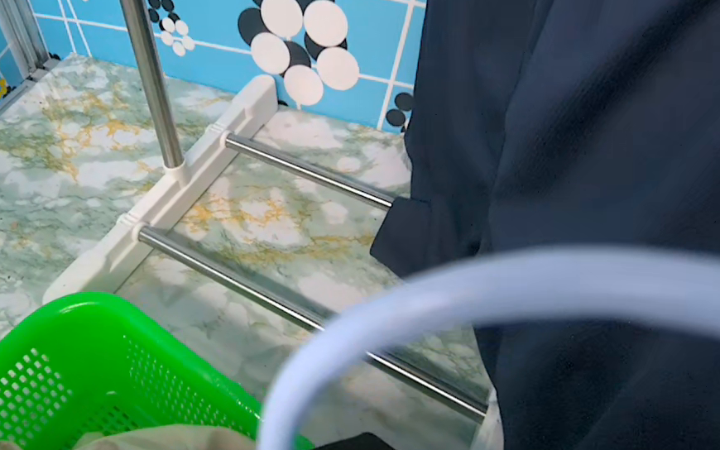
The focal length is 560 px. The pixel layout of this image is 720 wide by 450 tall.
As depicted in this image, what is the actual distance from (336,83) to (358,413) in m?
0.38

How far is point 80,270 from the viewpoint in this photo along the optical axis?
0.51 meters

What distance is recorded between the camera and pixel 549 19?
26.8cm

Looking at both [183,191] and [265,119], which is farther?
[265,119]

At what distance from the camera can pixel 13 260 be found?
55.6 centimetres

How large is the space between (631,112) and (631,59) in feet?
0.06

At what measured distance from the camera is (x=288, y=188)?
659 millimetres

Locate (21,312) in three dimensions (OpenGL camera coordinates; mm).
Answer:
(-350, -86, -519)

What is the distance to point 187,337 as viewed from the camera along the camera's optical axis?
0.53 metres

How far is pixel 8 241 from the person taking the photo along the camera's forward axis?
57.2 cm

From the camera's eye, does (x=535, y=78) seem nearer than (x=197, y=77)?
Yes

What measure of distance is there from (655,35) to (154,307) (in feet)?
1.56

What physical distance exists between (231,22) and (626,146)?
0.56m

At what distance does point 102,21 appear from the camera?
0.73m

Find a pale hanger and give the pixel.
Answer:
[619,301]

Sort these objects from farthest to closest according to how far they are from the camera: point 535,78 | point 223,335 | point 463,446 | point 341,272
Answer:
1. point 341,272
2. point 223,335
3. point 463,446
4. point 535,78

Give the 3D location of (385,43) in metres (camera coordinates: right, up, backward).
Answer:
(0.023, 0.193, -0.640)

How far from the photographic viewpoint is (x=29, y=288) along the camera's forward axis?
1.760 feet
